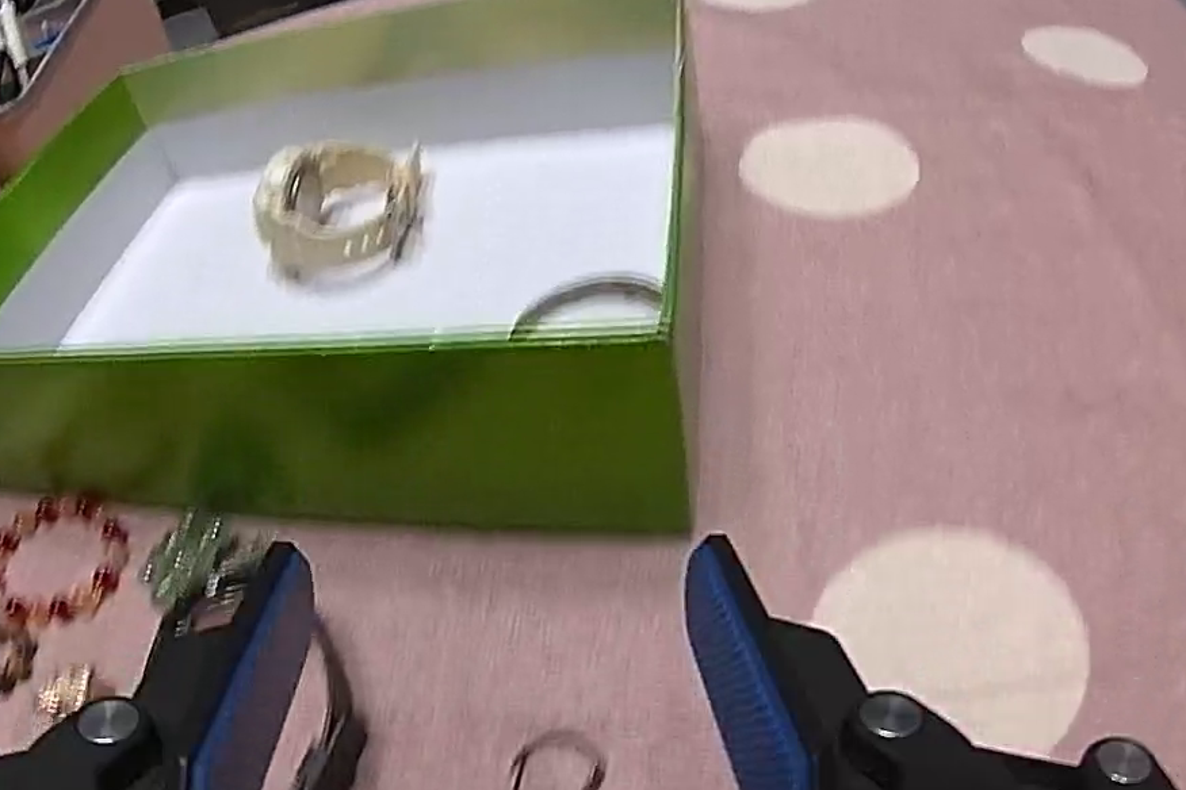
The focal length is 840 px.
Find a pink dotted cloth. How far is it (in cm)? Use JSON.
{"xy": [1083, 398], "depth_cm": 20.5}
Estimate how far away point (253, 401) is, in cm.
19.8
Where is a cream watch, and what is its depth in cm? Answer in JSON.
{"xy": [294, 196], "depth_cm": 32.0}
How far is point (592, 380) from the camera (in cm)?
17.2
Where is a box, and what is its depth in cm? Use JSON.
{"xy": [233, 361], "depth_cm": 18.8}
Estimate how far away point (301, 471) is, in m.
0.218
